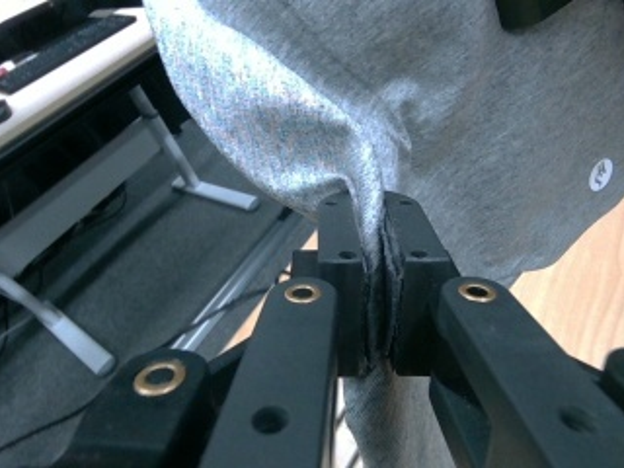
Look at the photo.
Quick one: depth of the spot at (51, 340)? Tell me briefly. Its depth is about 153.3 cm.
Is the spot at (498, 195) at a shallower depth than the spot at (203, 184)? yes
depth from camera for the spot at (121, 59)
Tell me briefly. Around 112.7 cm.
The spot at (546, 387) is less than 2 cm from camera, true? no
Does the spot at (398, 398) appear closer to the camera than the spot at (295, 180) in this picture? yes
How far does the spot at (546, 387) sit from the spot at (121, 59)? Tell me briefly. Approximately 128.7 cm.
